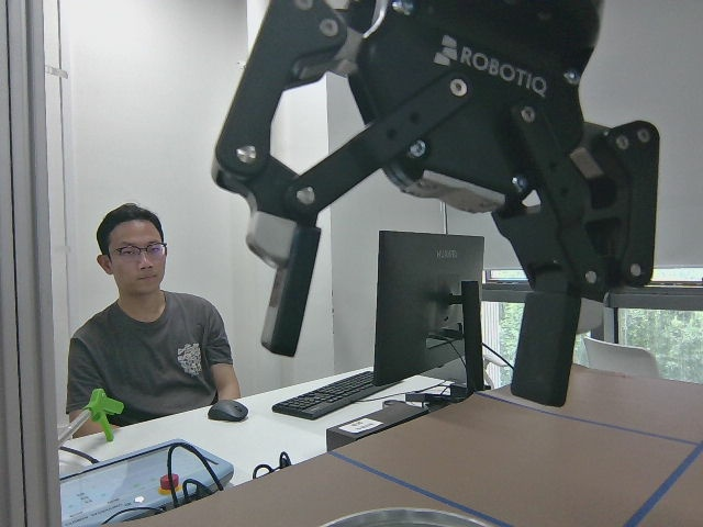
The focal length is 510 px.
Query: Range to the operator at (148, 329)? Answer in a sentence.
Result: Seen from the camera, the operator at (148, 329) lies at a depth of 152 cm.
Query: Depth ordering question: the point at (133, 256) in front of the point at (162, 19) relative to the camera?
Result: yes
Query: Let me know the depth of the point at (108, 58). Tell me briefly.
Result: The depth of the point at (108, 58) is 242 cm.
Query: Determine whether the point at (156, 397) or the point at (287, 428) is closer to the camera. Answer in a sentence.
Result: Depth-wise, of the point at (156, 397) and the point at (287, 428), the nearer is the point at (287, 428).
